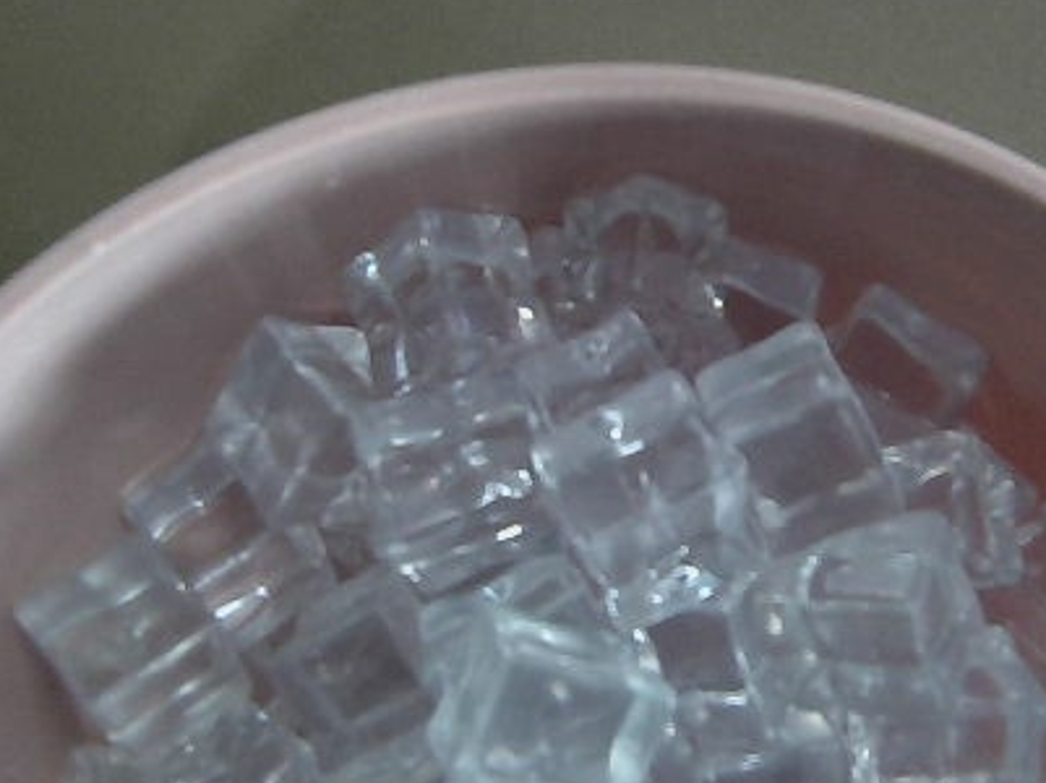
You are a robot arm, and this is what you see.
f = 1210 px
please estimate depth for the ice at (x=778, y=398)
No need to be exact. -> 17 cm.
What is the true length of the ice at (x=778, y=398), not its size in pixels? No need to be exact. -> 3 cm.
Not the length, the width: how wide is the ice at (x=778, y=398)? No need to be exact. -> 2 cm.
